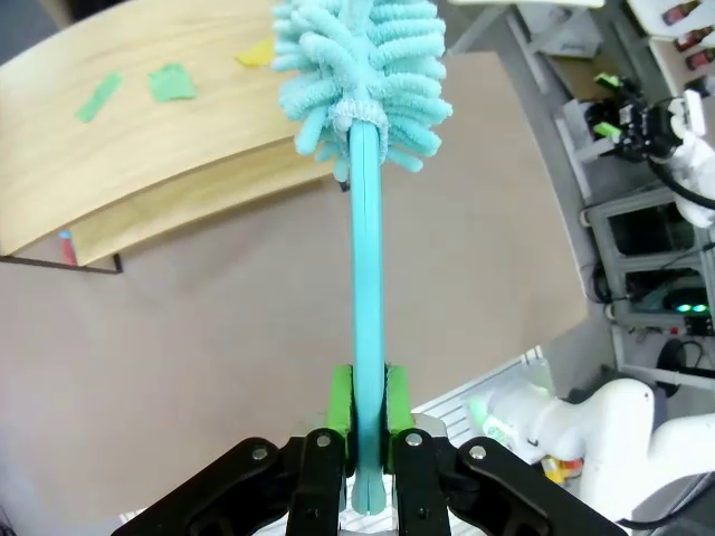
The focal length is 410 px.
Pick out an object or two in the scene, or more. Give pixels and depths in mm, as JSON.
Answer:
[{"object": "teal duster", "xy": [363, 67], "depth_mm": 120}]

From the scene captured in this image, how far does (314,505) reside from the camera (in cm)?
8.1

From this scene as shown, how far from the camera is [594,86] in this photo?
185.8 centimetres

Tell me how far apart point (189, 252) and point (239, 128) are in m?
0.365

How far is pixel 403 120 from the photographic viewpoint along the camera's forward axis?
5.32 inches

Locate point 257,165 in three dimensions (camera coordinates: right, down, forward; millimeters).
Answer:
(-131, -135, 480)

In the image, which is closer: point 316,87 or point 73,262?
point 316,87

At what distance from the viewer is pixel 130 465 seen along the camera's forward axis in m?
0.568

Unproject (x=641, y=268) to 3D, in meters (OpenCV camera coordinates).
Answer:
(1.298, -0.029, 1.582)

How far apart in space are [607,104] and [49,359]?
8.433 feet

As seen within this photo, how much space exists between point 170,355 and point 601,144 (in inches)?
79.43

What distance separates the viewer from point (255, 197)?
47.8cm

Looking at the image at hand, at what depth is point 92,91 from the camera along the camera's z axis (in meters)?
0.272

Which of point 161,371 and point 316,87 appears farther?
point 161,371

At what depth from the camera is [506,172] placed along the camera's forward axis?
29.32 inches

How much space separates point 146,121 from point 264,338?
1.369 feet

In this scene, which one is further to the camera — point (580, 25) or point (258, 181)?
point (580, 25)

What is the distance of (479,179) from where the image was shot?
730mm
